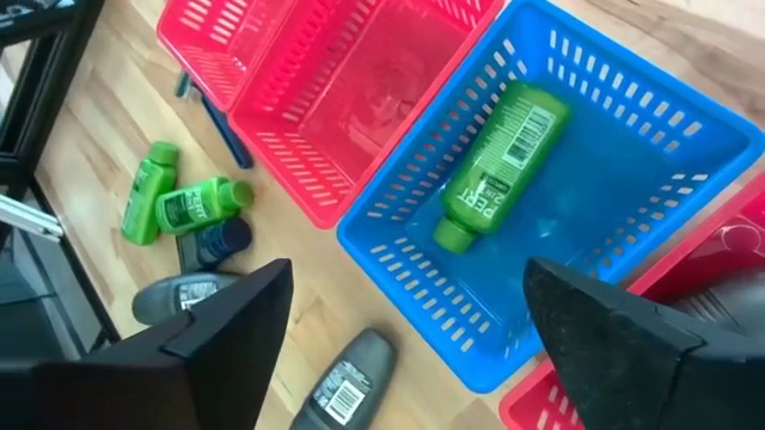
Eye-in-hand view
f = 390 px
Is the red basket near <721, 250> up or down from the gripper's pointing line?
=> down
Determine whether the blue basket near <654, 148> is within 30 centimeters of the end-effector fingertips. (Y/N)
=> Y
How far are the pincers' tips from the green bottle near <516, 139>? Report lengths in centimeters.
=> around 12.2 centimeters
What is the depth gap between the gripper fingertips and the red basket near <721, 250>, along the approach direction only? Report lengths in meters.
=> around 0.067 meters
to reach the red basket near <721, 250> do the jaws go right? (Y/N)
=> Y
